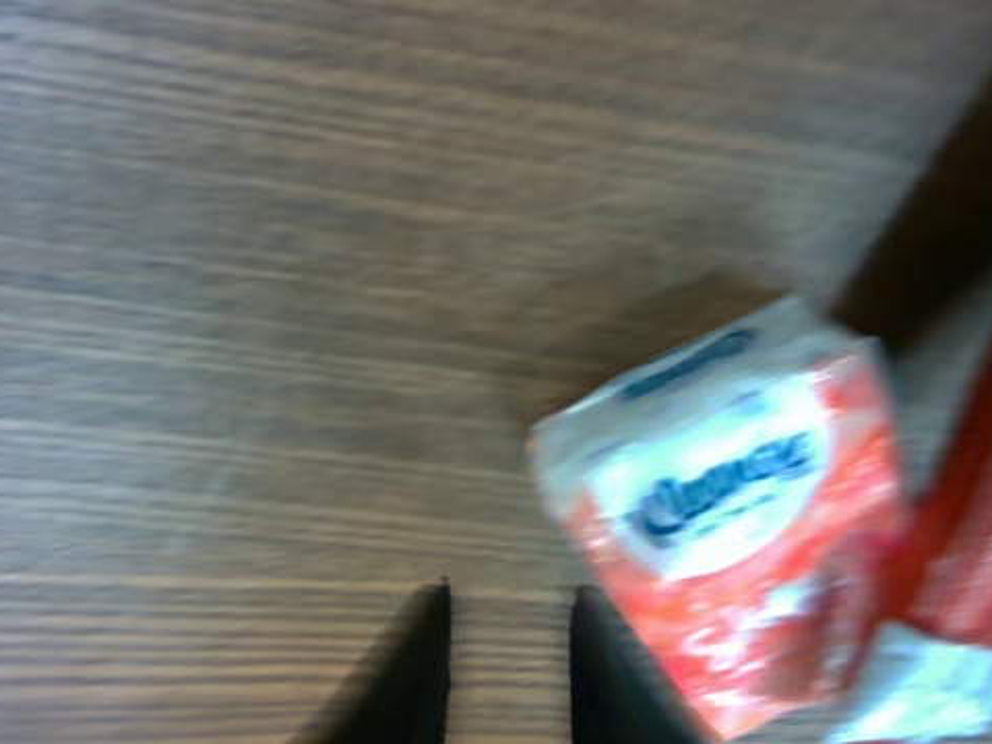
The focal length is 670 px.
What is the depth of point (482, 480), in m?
0.129
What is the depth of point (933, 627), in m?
0.107
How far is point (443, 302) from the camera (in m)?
0.113
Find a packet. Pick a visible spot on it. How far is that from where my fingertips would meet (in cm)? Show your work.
Where the fingertips would meet: pixel (508, 617), depth ≈ 9.5 cm
Packet: pixel (716, 468), depth ≈ 9.9 cm
Ahead = object depth - fingertip depth = 9.9 - 9.5 = 0.4 cm
Right of the fingertips ≈ 3.1 cm
Down from the fingertips ≈ -2.1 cm
Straight-line distance = √(ahead² + right² + down²) = √(0.4² + 3.1² + (-2.1)²) = 3.8 cm
